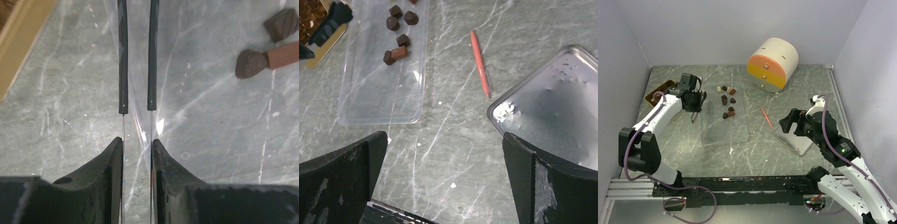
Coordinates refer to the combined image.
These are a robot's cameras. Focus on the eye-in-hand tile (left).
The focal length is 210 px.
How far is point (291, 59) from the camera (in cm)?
21.8
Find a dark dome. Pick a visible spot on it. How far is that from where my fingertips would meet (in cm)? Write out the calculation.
Where the fingertips would meet: pixel (138, 141), depth ≈ 14.9 cm
Dark dome: pixel (251, 64), depth ≈ 22.1 cm
Ahead = object depth - fingertip depth = 22.1 - 14.9 = 7.2 cm
Right of the fingertips ≈ 11.6 cm
Down from the fingertips ≈ -7.4 cm
Distance = √(ahead² + right² + down²) = √(7.2² + 11.6² + (-7.4)²) = 15.5 cm
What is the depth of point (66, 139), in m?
0.27
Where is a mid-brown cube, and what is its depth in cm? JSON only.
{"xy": [285, 54], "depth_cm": 21.6}
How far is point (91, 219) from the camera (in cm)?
6.5
